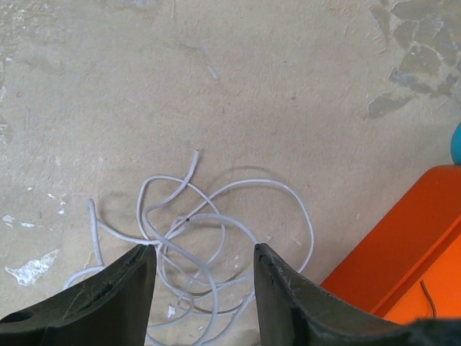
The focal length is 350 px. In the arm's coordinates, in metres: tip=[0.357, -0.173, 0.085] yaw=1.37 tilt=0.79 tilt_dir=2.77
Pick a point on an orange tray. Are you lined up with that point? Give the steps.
Orange tray: pixel (450, 238)
Spot straight below the gripper: (189, 227)
Gap right in the picture ≈ 0.135 m
Gap up in the picture ≈ -0.002 m
Picture right, in the arm's axes = (cos(yaw), sin(yaw)) = (cos(1.37), sin(1.37)) = (0.199, 0.980)
Picture up, in the arm's axes = (-sin(yaw), cos(yaw)) = (-0.980, 0.199)
Move = gap right × picture right + gap up × picture up = 0.135 × (0.199, 0.980) + (-0.002) × (-0.980, 0.199) = (0.029, 0.132) m
New position = tip + move = (0.357, -0.173) + (0.029, 0.132) = (0.386, -0.041) m
Length of the move = √(0.029² + 0.132²) = 0.135 m
Lined up (within 0.02 m)? 0.135 ≥ 0.02, so no
